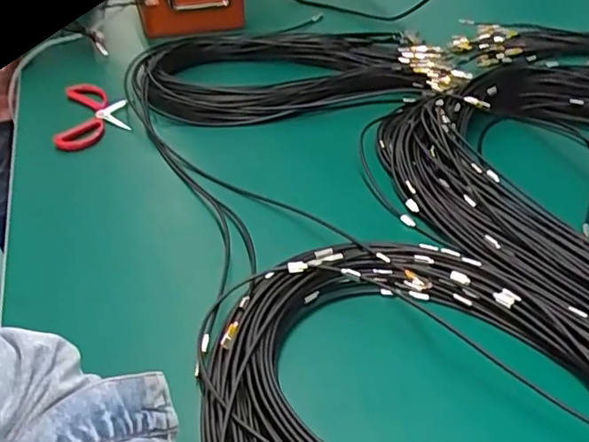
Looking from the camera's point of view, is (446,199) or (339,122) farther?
(339,122)

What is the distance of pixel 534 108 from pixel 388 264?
42.9cm

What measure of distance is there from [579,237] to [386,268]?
0.19 m

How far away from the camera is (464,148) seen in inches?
27.14

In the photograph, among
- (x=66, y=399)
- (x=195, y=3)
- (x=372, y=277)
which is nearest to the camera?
(x=66, y=399)

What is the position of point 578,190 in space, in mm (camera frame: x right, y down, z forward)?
(320, -34, 666)

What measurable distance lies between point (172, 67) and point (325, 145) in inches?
14.87

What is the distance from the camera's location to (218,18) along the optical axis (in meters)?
1.08

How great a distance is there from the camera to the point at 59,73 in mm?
929

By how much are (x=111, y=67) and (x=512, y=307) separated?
2.280 feet

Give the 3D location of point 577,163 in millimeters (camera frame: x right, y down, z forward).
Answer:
(343, -69, 717)

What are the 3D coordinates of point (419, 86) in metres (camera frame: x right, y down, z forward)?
(0.178, -0.191, 0.845)

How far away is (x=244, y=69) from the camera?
93.2 centimetres

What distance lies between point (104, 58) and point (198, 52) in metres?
0.15

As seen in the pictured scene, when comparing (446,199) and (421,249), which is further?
(446,199)

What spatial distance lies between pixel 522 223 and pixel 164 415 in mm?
381

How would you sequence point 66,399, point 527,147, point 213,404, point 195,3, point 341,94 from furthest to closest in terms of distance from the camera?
point 195,3 > point 341,94 > point 527,147 > point 213,404 > point 66,399

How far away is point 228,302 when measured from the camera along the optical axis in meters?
0.50

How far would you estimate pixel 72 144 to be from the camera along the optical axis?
749 mm

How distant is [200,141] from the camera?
0.83 meters

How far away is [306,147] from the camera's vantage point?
0.80 m

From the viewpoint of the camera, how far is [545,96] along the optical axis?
0.82 m

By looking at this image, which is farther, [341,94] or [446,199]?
[341,94]
